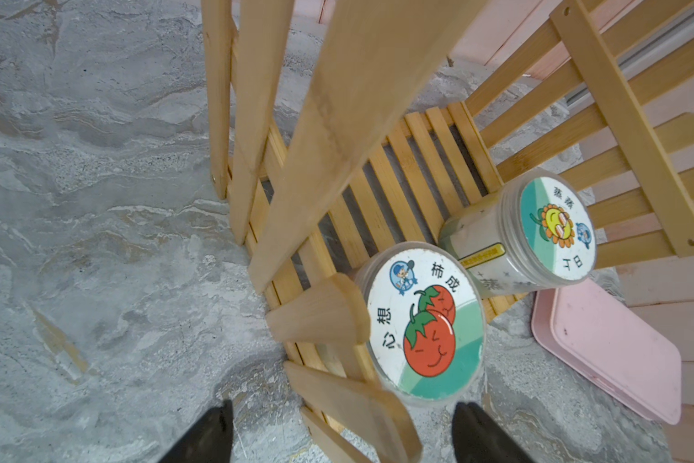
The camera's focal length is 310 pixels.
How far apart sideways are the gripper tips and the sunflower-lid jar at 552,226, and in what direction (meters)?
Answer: 0.147 m right
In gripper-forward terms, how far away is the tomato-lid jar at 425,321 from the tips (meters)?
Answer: 0.067 m
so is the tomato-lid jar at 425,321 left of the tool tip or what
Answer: no
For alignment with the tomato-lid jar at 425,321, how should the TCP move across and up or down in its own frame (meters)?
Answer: 0.044 m right and 0.024 m down
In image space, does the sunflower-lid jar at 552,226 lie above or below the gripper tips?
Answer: above
